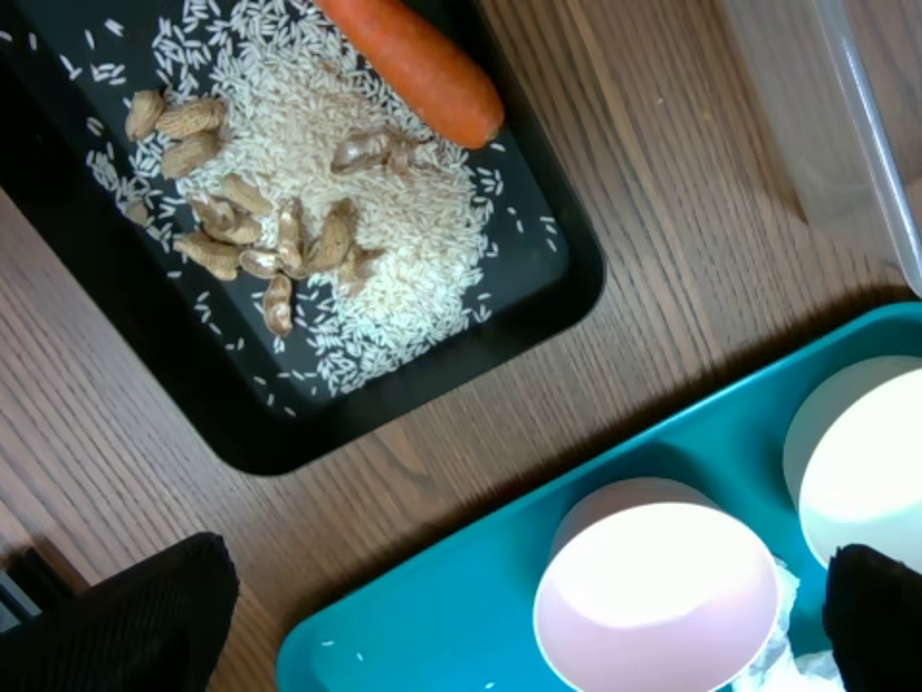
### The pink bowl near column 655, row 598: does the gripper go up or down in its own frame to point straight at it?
Down.

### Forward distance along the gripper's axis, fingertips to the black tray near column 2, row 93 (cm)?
Roughly 19.2 centimeters.

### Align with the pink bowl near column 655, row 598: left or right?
Right.

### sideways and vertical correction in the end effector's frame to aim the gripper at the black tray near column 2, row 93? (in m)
0.209 meters left, then 0.055 meters up.

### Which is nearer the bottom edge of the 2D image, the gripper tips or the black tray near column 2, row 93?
The gripper tips.

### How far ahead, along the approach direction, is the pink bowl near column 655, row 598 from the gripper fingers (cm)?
Roughly 18.1 centimeters.

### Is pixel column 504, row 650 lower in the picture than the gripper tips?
Yes.

